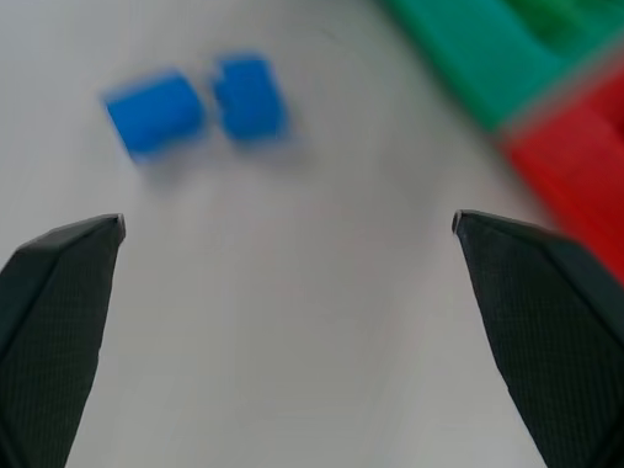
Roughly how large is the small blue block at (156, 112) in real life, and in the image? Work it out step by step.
Real size ≈ 3.4 cm
Edge pixels: (117, 129), (197, 96)
Size in pixels = sqrt((197 - 117)^2 + (129 - 96)^2) = 87 px
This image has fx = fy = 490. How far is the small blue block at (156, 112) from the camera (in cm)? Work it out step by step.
Depth = focal length * real size / size in pixels = 490 * 3.4 / 87 = 19.1 cm
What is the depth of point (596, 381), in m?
0.061
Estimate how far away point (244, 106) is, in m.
0.195
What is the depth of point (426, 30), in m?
0.192
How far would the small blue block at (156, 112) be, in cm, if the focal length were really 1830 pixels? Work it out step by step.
Depth = focal length * real size / size in pixels = 1830 * 3.4 / 87 = 71.5 cm
